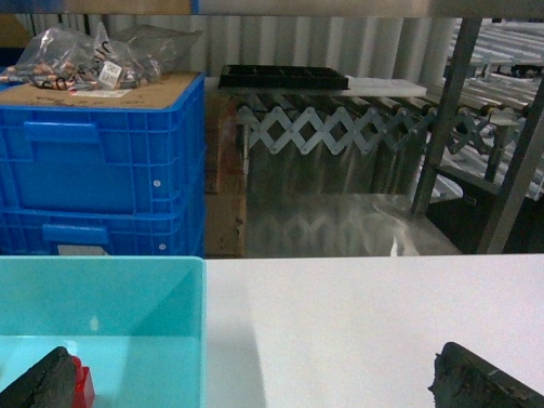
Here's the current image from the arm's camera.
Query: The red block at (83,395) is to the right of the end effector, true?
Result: No
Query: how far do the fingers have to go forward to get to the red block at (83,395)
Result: 18.8 centimeters
